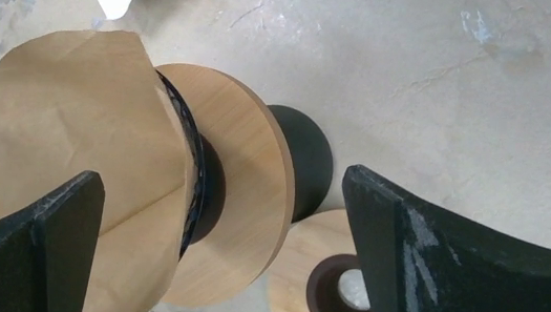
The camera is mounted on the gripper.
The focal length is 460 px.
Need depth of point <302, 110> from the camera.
34.8 cm

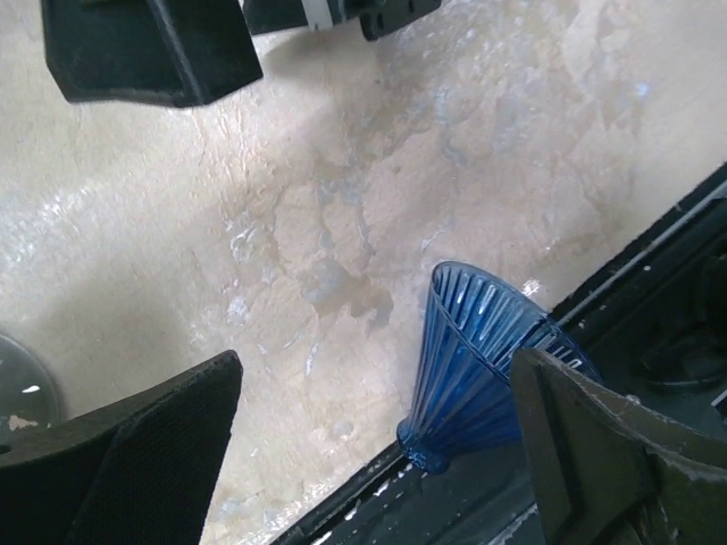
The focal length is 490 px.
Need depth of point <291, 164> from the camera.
24.3 cm

